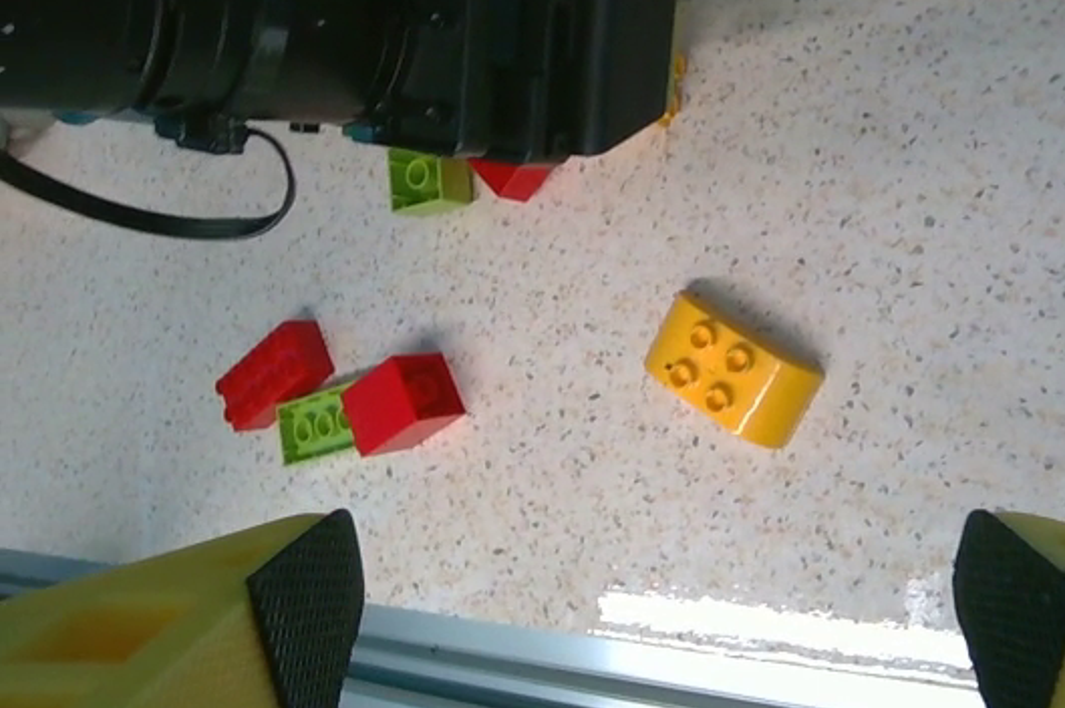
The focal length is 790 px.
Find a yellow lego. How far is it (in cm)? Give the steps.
Pixel: (707, 357)
Edge pixels: (658, 331), (802, 416)
Size in the image = sqrt((802 - 658)^2 + (416 - 331)^2) = 167 px
True size: about 6.0 cm
Distance from the camera = focal length * true size / size in the image = 790 * 6.0 / 167 = 28.4 cm
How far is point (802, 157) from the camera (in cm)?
28.9
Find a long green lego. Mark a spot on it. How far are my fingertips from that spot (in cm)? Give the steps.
Where the fingertips would meet: pixel (656, 552), depth: about 9.3 cm
Long green lego: pixel (313, 421), depth: about 39.5 cm
Ahead = object depth - fingertip depth = 39.5 - 9.3 = 30.2 cm
Right of the fingertips: about -16.8 cm
Down from the fingertips: about 4.7 cm
Distance = sqrt(ahead^2 + right^2 + down^2) = sqrt(30.2^2 + (-16.8)^2 + 4.7^2) = 34.9 cm
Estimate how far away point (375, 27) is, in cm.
18.9
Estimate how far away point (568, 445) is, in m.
0.330
